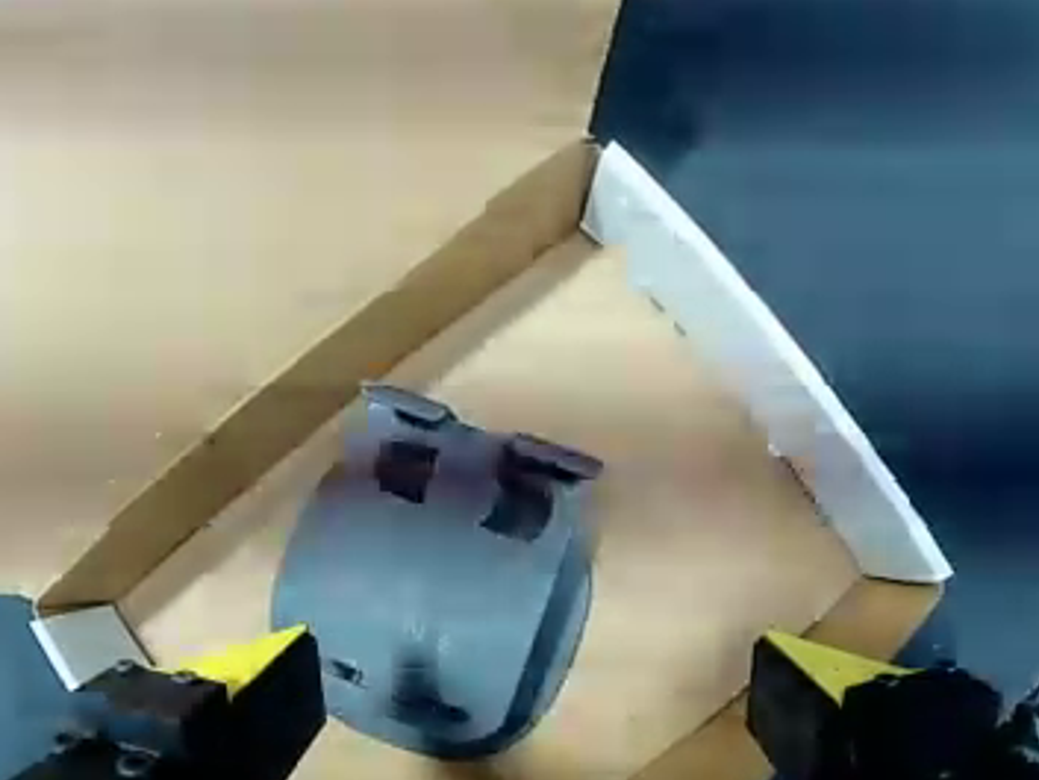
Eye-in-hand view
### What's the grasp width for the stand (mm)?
78 mm

